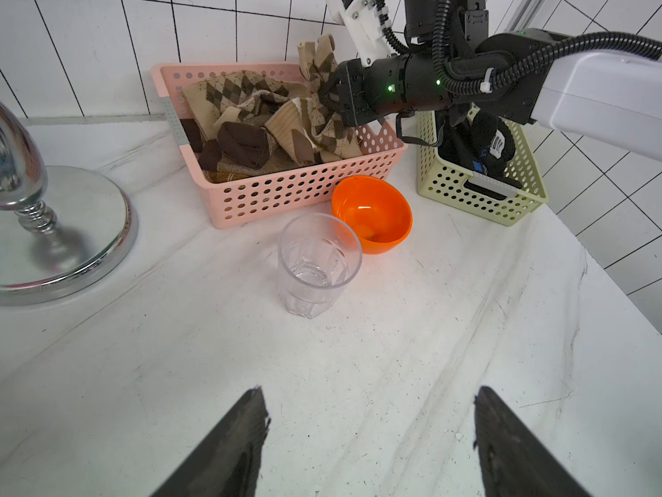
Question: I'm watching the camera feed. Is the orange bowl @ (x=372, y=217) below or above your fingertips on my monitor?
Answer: Above

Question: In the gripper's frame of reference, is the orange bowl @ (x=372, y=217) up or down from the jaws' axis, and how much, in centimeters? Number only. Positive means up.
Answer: -9.6

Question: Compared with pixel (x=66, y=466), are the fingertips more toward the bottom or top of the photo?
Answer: Top

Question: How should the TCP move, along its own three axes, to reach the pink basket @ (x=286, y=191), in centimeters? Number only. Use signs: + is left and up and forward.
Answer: 9.0, -4.5, 29.8

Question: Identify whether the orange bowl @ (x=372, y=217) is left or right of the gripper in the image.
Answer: right

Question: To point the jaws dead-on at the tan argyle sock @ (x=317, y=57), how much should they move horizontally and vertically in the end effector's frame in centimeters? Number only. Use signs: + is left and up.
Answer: 5.3, 9.6

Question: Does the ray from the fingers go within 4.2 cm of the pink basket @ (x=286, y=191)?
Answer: No

